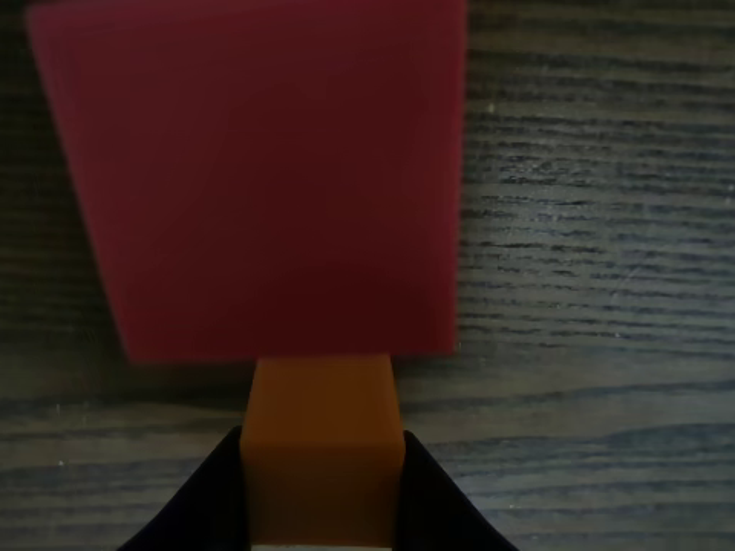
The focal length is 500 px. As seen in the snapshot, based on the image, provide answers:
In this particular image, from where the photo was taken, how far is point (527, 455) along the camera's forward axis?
115mm

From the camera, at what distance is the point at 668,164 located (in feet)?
0.286

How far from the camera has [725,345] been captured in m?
0.103

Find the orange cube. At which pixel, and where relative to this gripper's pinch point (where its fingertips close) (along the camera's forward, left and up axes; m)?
[320,436], offset (-0.017, -0.002, 0.010)

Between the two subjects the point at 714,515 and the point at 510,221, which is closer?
the point at 510,221

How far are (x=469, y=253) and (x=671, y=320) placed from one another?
0.042 meters

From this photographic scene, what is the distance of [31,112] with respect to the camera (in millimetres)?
78

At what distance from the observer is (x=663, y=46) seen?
79mm

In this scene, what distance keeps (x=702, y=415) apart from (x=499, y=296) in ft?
0.175

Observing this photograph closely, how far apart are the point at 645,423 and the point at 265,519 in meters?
0.082

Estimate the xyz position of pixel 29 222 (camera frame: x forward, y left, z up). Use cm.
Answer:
(8.6, 6.3, 1.0)

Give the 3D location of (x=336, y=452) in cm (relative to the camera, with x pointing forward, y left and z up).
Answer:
(7.8, 0.5, -2.8)

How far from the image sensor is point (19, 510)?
0.394 ft

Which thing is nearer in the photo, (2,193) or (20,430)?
(2,193)

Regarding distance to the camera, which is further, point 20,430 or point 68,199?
point 20,430

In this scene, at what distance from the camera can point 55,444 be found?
0.363 ft

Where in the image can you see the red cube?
(265, 169)

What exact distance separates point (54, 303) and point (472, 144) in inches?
3.37

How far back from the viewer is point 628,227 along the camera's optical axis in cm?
9.2
